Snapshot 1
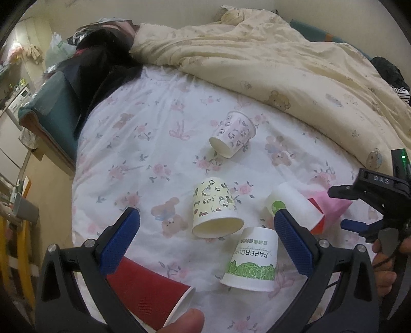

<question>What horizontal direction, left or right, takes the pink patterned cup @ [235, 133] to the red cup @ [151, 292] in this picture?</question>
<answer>Left.</answer>
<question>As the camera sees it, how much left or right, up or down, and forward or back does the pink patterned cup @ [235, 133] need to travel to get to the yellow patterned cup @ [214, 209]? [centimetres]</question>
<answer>Left 4.0 centimeters / down 10.6 centimeters / back 8.4 centimeters.</answer>
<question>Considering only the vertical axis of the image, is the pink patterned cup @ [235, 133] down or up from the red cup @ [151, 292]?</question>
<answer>Up.</answer>
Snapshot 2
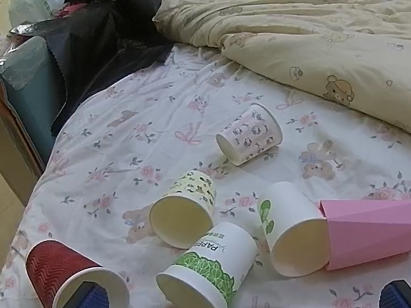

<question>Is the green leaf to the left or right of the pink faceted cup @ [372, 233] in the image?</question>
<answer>Left.</answer>
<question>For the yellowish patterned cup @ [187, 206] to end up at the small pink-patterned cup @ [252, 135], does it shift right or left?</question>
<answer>Right.</answer>
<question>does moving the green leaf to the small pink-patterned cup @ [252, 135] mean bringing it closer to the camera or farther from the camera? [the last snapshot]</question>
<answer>Farther.</answer>
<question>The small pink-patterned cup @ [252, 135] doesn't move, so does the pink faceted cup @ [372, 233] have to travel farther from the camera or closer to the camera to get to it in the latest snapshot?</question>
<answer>Farther.</answer>
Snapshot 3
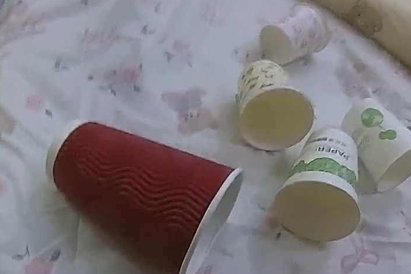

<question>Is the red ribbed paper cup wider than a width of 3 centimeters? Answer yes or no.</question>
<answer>Yes.</answer>
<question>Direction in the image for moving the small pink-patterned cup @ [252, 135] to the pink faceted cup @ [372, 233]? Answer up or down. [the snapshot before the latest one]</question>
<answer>Down.</answer>
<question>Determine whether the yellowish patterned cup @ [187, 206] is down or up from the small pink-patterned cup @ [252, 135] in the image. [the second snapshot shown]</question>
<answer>Down.</answer>
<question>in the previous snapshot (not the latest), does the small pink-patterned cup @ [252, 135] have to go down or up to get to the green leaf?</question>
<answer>Down.</answer>
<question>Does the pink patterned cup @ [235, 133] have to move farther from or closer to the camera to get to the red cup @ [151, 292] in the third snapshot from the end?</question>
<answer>Closer.</answer>
